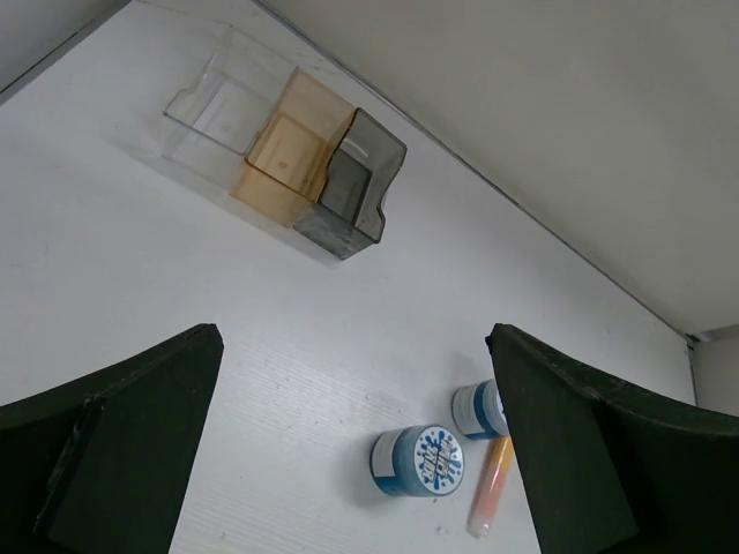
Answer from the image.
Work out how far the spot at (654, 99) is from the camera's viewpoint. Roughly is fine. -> That's 58 centimetres.
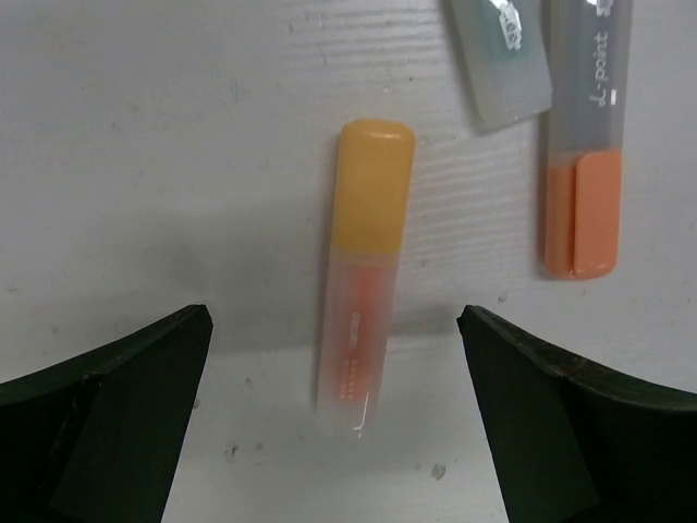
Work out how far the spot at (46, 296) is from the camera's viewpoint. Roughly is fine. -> That's 16 centimetres.
